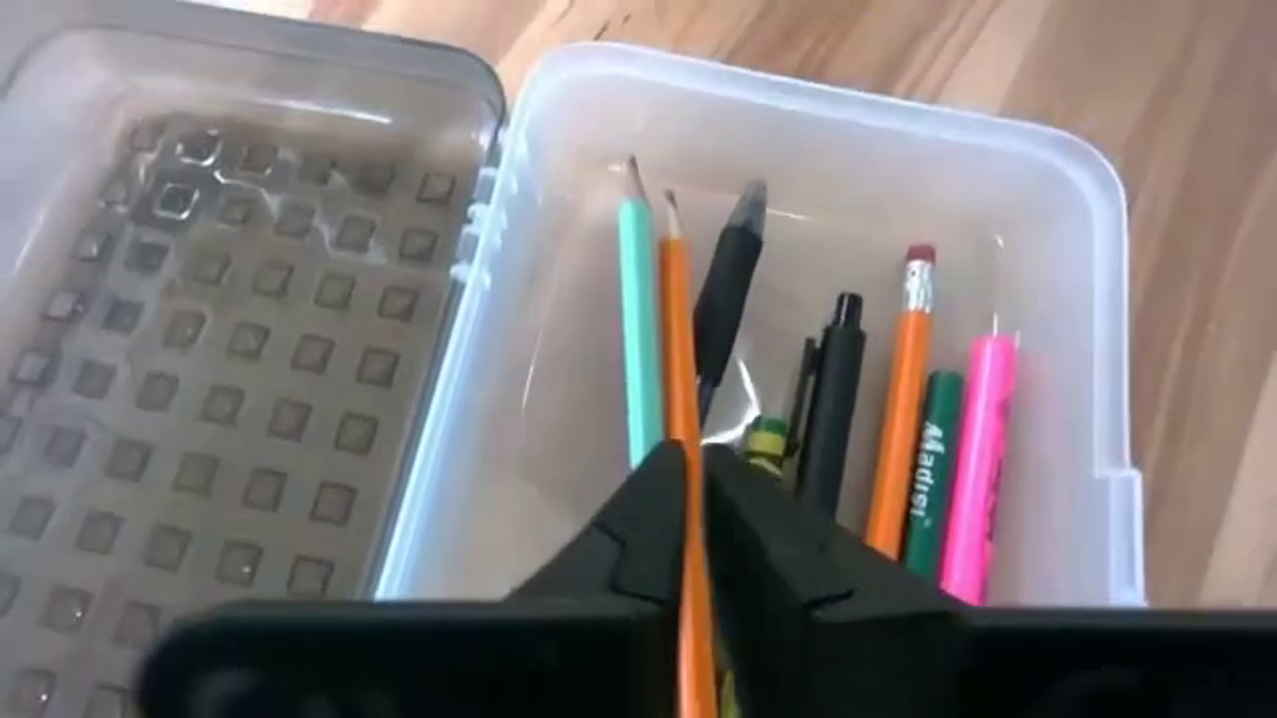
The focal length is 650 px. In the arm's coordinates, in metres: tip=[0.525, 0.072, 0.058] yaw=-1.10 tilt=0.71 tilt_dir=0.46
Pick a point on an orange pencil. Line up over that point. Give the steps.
Orange pencil: at (888, 501)
Spot straight below the gripper: (687, 512)
Gap right in the image: about 0.044 m
Gap up in the image: about 0.001 m
Image right, in the arm's axes = (cos(yaw), sin(yaw)) = (cos(-1.10), sin(-1.10)) = (0.454, -0.891)
Image up, in the arm's axes = (-sin(yaw), cos(yaw)) = (0.891, 0.454)
Move = gap right * image right + gap up * image up = 0.044 * (0.454, -0.891) + 0.001 * (0.891, 0.454) = (0.021, -0.039) m
Goal = tip + move = (0.525, 0.072) + (0.021, -0.039) = (0.546, 0.033) m
Length of the move = sqrt(0.021^2 + (-0.039)^2) = 0.044 m
Lined up to begin with (within 0.02 m)? 0.044 >= 0.02, so no
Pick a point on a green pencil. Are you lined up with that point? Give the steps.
Green pencil: at (942, 409)
Spot straight below the gripper: (687, 512)
Gap right in the image: about 0.059 m
Gap up in the image: about 0.021 m
Image right, in the arm's axes = (cos(yaw), sin(yaw)) = (cos(-1.10), sin(-1.10)) = (0.454, -0.891)
Image up, in the arm's axes = (-sin(yaw), cos(yaw)) = (0.891, 0.454)
Move = gap right * image right + gap up * image up = 0.059 * (0.454, -0.891) + 0.021 * (0.891, 0.454) = (0.045, -0.043) m
Goal = tip + move = (0.525, 0.072) + (0.045, -0.043) = (0.570, 0.029) m
Length of the move = sqrt(0.045^2 + (-0.043)^2) = 0.062 m
Lined up (within 0.02 m)? 0.062 >= 0.02, so no
